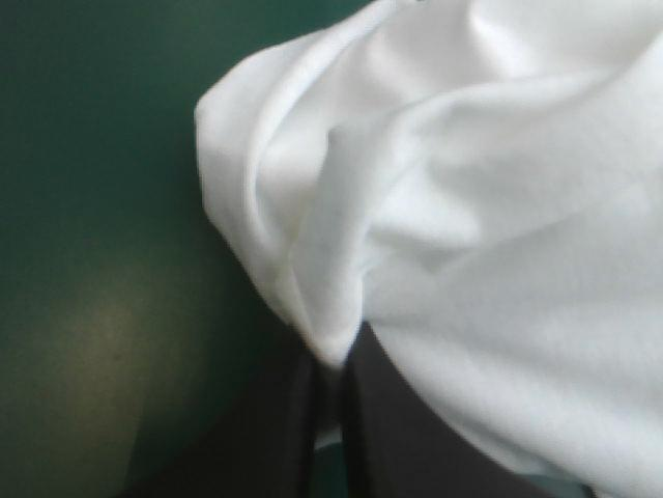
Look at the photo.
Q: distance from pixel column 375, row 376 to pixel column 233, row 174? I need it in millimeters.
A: around 61 mm
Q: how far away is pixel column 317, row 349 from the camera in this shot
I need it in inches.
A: around 4.1 in
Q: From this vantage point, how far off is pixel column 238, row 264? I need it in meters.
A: around 0.143 m
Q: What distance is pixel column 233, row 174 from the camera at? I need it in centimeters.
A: around 12.6 cm
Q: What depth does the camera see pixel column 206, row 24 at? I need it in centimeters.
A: around 15.4 cm
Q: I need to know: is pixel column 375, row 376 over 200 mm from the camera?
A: no
